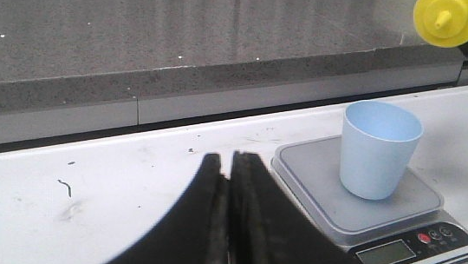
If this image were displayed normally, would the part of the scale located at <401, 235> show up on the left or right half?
Right.
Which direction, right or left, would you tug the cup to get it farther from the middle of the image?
Right.
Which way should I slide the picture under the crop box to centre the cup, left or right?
Left.
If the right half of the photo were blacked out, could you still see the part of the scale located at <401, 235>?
No.
